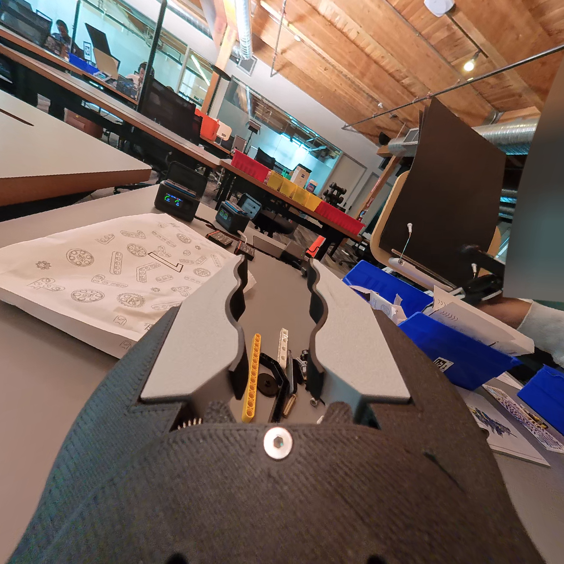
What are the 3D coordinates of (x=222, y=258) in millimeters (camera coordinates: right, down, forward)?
(-82, -32, 326)

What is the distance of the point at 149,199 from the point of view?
486 mm

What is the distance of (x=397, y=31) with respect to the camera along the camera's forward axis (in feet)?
11.056

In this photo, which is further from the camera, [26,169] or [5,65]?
[5,65]

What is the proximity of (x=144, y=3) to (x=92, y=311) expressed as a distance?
6889mm

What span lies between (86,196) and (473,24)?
4.008m

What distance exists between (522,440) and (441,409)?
0.553 m

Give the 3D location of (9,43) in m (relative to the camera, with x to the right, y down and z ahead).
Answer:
(-1.586, -1.389, 1.379)

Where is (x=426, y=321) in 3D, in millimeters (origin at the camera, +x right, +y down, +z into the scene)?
(223, 61, 366)

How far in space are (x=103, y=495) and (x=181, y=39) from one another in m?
7.265

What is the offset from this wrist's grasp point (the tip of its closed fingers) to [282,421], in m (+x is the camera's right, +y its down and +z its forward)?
(0.000, 0.133, 0.048)

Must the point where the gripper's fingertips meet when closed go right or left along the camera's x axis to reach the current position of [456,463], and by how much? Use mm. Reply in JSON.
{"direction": "right", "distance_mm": 37}

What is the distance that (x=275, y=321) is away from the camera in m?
0.333

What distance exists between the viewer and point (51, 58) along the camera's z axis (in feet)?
4.974

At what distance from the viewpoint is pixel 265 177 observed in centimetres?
170.9

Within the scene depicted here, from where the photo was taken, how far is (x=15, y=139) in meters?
0.338

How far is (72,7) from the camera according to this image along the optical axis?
391.6 cm

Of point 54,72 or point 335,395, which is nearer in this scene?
point 335,395

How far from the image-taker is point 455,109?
12.962ft

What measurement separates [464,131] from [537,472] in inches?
29.31

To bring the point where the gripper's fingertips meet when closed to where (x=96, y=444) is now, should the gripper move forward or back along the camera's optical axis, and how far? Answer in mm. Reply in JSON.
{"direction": "back", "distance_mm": 99}

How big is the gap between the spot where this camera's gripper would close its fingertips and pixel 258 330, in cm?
16.3

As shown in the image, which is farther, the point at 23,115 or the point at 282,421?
the point at 23,115

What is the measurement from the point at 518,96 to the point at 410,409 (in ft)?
18.030

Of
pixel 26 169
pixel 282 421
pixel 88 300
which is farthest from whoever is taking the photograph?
pixel 26 169

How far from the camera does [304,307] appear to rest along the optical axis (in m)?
0.424

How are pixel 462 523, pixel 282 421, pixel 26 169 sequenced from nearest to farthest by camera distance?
1. pixel 462 523
2. pixel 282 421
3. pixel 26 169
